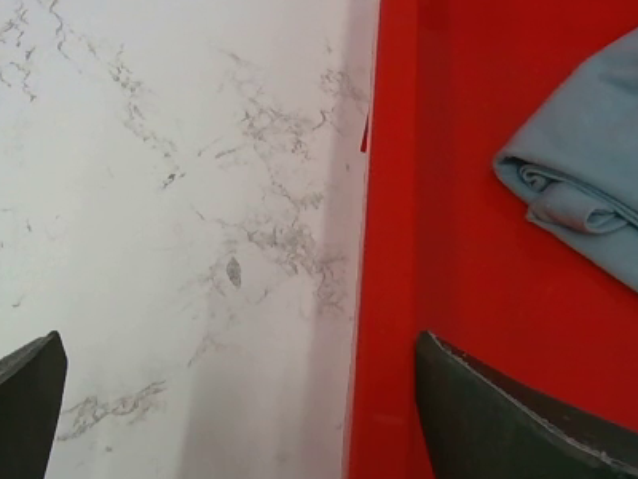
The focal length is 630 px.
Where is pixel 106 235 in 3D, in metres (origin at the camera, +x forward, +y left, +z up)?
(0.249, 0.087, 0.002)

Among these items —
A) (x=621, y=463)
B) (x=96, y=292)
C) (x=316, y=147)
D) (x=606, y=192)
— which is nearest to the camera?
(x=621, y=463)

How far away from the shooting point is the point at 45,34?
0.315m

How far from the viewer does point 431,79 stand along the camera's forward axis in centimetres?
32.1

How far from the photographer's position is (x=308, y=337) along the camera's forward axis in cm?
23.5

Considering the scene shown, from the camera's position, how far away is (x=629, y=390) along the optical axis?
238 mm

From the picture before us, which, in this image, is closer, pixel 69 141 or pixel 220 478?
pixel 220 478

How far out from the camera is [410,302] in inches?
6.22

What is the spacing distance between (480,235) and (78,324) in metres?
0.167

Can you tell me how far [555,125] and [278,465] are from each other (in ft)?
0.613

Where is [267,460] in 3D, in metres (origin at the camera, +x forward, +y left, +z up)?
(0.206, 0.017, -0.074)

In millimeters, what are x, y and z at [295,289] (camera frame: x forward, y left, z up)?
(246, 9, -20)

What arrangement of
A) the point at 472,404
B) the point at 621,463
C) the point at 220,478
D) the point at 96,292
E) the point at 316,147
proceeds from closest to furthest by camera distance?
the point at 621,463
the point at 472,404
the point at 220,478
the point at 96,292
the point at 316,147

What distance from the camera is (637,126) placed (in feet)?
0.927

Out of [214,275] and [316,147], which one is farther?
[316,147]

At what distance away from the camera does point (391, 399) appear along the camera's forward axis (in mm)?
142

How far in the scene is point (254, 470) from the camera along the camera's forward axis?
0.204 metres

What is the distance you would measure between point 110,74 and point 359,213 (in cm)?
14.3

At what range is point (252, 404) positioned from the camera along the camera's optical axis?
217mm

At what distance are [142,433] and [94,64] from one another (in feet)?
0.630

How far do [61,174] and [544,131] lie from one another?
210 mm

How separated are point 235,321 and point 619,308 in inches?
5.94
